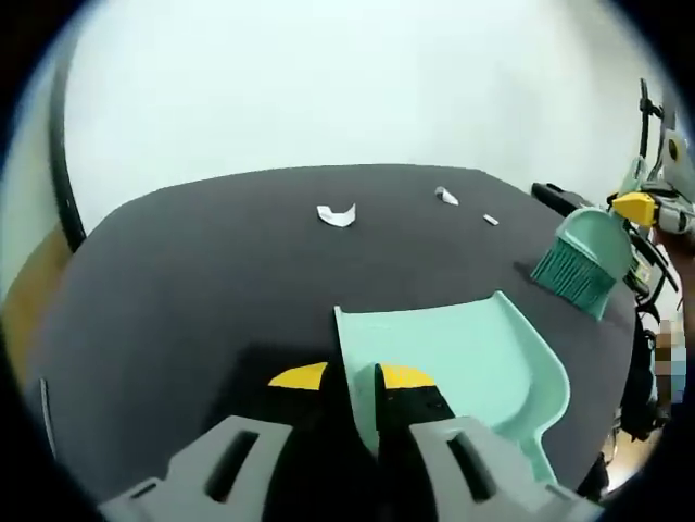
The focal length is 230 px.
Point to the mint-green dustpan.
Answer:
(468,353)

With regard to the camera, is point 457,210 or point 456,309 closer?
point 456,309

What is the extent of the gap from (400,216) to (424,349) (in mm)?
205

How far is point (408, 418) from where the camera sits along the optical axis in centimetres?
6.3

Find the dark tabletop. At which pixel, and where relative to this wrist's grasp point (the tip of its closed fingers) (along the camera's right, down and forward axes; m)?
(196, 283), offset (-0.141, -0.031, 0.052)

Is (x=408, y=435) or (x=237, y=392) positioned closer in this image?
(x=408, y=435)

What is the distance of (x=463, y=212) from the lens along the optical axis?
34.6cm

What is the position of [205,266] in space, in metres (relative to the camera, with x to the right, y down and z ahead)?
(-0.146, 0.005, 0.196)

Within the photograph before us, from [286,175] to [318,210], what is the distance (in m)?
0.223

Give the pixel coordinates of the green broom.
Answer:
(586, 259)

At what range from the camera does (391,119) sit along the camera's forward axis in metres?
0.523

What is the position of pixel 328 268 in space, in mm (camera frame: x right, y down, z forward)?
(-21, 6, 209)

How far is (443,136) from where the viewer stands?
59.9 centimetres

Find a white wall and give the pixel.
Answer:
[348, 87]

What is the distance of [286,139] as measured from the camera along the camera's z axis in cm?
47.2

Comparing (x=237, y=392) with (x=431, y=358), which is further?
(x=431, y=358)

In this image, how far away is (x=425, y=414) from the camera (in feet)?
0.207

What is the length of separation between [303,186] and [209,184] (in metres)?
0.233

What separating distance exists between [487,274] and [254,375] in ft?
0.759

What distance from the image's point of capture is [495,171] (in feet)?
2.478

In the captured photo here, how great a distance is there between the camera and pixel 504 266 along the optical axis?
22.9 cm
